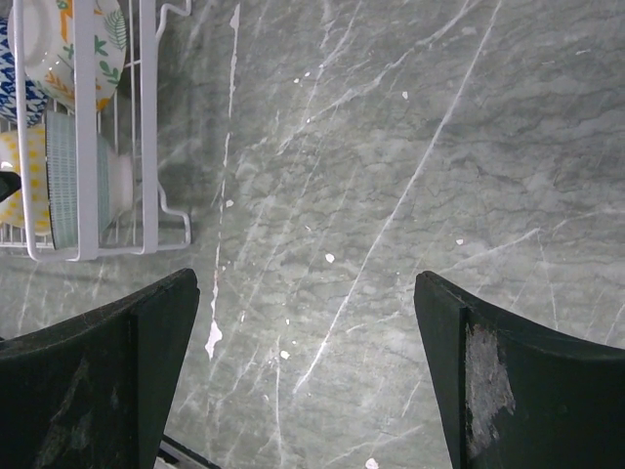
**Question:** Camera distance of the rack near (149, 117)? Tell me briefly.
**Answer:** Maybe 13 inches.

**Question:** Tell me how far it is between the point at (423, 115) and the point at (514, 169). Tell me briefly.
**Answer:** Roughly 3 inches.

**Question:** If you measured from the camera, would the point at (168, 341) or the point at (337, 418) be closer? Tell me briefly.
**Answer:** The point at (168, 341), by the look of it.

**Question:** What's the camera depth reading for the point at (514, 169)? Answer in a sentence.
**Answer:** It's 9 inches away.

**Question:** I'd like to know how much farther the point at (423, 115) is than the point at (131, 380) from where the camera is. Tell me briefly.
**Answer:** About 7 inches further away.

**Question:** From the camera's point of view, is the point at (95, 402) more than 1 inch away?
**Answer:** Yes.

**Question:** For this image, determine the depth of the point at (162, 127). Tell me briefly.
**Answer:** 15 inches or so.

